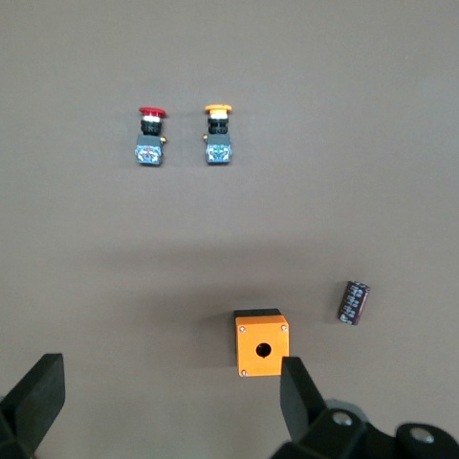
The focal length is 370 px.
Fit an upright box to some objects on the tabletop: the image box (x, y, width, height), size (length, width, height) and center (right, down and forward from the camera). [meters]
1. black cylindrical capacitor: [339, 281, 31, 44], [0.064, 0.025, 0.031], [0.187, 0.111, 0.582] m

